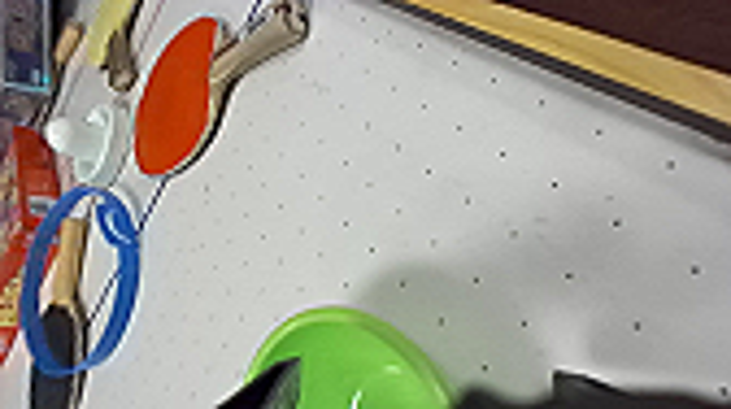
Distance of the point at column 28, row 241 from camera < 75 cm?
yes
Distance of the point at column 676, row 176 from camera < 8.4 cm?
no
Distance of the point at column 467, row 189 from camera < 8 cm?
no
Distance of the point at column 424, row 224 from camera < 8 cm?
no
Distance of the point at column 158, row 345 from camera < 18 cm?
no
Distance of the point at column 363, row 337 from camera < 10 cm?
no
